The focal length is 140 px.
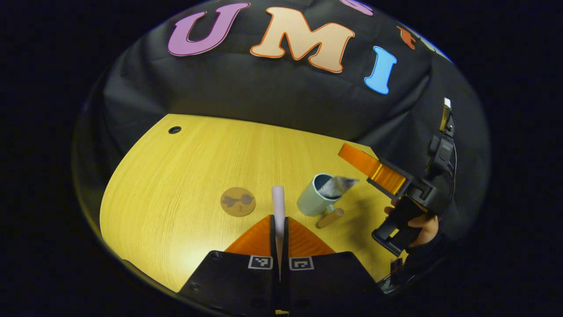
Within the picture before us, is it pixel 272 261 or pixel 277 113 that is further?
pixel 277 113

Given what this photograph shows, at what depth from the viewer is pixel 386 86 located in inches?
17.47

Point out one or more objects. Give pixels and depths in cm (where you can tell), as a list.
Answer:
- round brown coaster [237,201]: 31.9 cm
- toothpaste tube [337,186]
- wooden handle [330,217]: 27.2 cm
- pale toothbrush [278,198]: 13.9 cm
- yellow wooden desk [184,167]: 33.7 cm
- pale cup [310,201]: 30.0 cm

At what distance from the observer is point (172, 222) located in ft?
0.715

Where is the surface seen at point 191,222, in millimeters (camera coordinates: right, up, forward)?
(-201, -156, 239)

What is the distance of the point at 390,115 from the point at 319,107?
1.522ft

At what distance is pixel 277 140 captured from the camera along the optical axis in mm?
551

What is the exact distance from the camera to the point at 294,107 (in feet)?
1.807

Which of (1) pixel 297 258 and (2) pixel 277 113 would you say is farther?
(2) pixel 277 113

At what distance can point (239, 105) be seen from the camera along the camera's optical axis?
515mm

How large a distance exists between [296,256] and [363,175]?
57.9 centimetres

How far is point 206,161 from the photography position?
0.379 metres

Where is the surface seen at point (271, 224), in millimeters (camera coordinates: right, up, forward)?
(-9, -68, 120)

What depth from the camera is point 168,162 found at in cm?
32.7

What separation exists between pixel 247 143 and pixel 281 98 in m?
0.245

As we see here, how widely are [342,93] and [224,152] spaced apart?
53.7cm

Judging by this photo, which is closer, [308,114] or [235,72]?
[235,72]

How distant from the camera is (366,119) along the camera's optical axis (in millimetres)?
613
